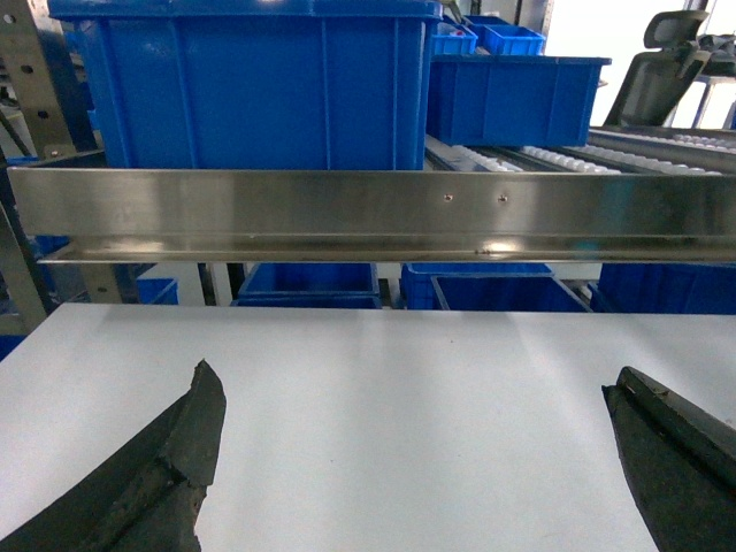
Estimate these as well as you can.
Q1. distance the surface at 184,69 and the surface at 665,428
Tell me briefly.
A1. That's roughly 487 mm.

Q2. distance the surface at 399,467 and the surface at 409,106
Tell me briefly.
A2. That's roughly 337 mm.

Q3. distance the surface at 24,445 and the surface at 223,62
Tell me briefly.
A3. That's roughly 387 mm.

